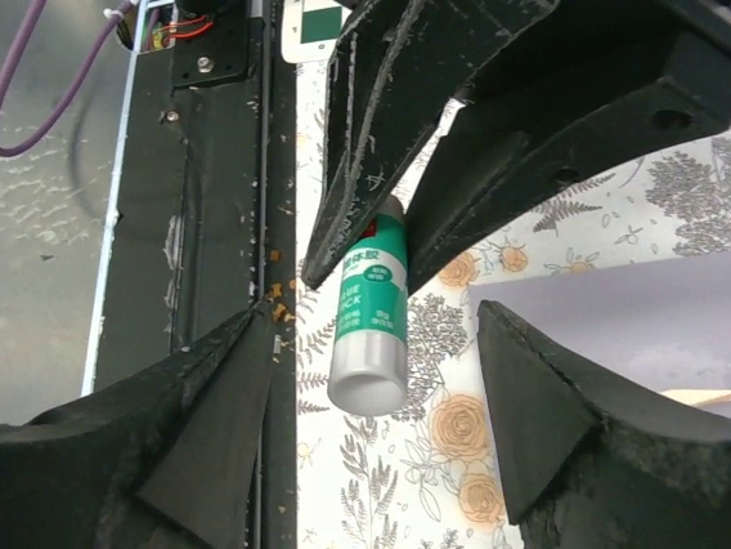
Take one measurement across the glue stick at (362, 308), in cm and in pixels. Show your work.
True span ≈ 1.8 cm
Opposite edges: (337, 308), (407, 309)
Span in pixels = √((407 − 337)² + (309 − 308)²) = 70 px
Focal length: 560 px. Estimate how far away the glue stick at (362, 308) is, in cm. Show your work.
Depth = focal length × true span ÷ span in pixels = 560 × 1.8 ÷ 70 = 14.4 cm
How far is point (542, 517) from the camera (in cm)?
8.9
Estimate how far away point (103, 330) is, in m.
0.414
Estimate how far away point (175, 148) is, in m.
0.466
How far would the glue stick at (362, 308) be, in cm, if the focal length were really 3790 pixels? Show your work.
Depth = focal length × true span ÷ span in pixels = 3790 × 1.8 ÷ 70 = 97.5 cm
